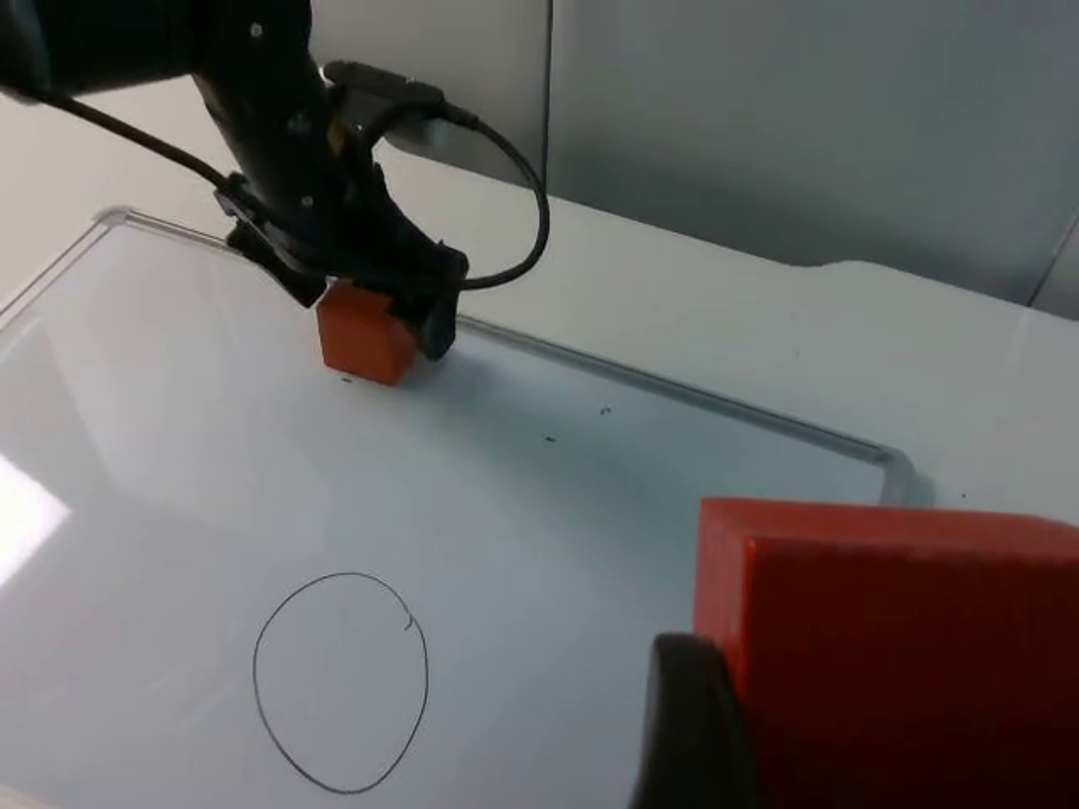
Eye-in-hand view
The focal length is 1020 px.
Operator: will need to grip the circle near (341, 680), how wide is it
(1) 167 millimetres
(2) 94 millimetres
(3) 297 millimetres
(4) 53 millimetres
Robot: 2
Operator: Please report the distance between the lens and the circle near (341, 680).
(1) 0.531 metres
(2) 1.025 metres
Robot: 1
